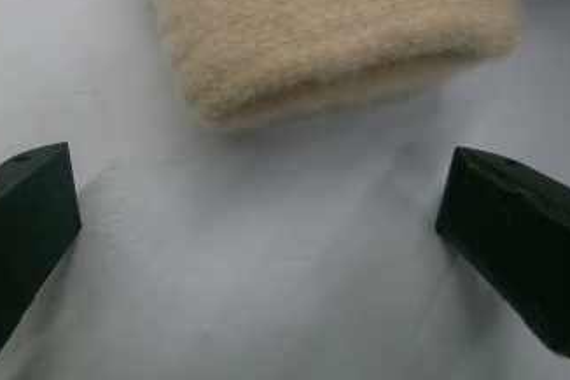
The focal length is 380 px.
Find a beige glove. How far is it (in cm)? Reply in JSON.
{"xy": [303, 35], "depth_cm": 7.5}
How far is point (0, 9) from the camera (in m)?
0.125
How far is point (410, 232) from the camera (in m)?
0.097
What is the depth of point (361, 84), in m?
0.091
